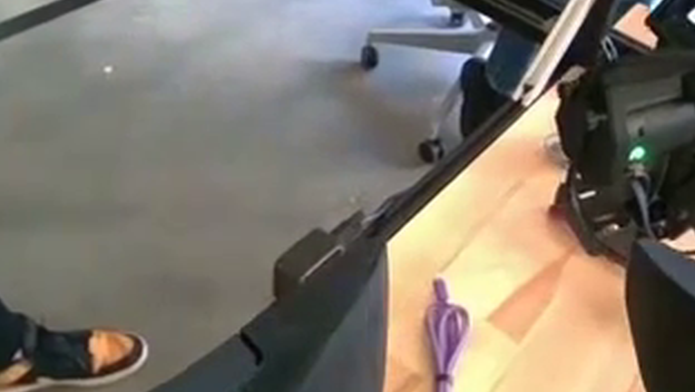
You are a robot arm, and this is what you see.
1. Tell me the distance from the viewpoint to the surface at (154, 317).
1.492 m
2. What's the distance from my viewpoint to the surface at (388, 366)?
0.527 m
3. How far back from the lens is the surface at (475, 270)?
0.586 m
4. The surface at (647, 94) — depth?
0.376 m
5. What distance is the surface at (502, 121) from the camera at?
0.705 m
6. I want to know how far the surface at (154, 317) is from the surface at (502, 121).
0.993 m
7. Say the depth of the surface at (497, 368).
0.529 m
